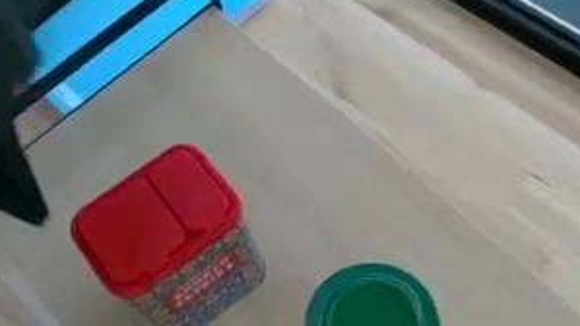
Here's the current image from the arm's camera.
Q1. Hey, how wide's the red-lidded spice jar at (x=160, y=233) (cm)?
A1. Close to 6 cm.

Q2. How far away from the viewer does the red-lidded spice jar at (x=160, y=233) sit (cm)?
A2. Somewhere near 26 cm.

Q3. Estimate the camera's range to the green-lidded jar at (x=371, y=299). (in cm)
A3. Depth: 21 cm.

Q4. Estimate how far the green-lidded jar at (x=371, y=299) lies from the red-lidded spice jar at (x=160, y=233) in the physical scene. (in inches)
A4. roughly 4 in

